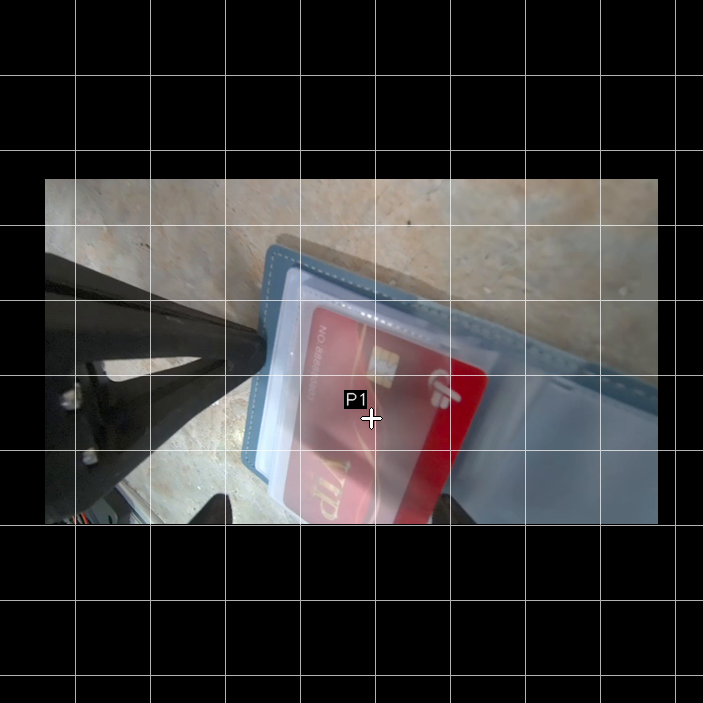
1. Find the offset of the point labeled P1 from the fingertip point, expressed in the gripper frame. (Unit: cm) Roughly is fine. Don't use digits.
Two centimetres to the right, then two centimetres up, then two centimetres forward.
